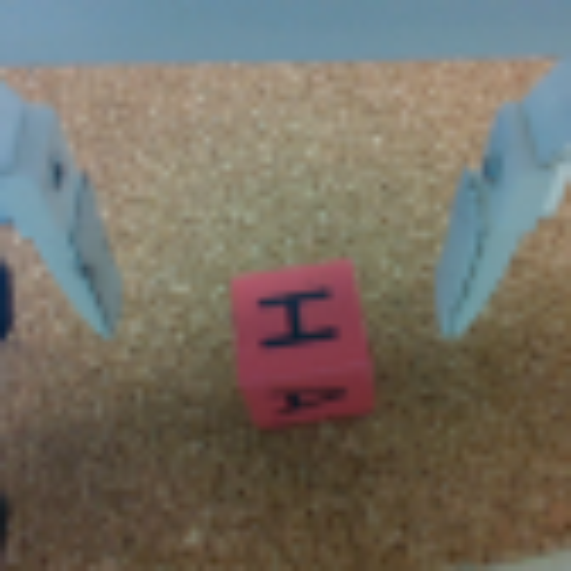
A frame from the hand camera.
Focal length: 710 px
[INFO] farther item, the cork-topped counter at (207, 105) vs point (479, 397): cork-topped counter at (207, 105)
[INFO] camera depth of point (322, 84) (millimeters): 274
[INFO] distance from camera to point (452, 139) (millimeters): 253
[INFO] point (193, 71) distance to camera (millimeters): 285
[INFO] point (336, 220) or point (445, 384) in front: point (445, 384)
